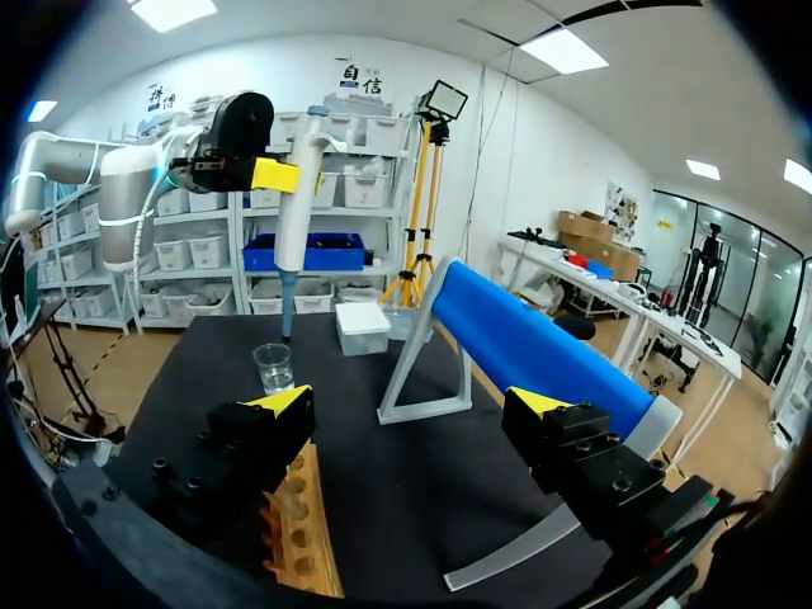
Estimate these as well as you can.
blue pipette stand position in the image:
[533, 349]
the white tip box est. width (centimeters):
11.1
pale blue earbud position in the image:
Pale blue earbud not visible
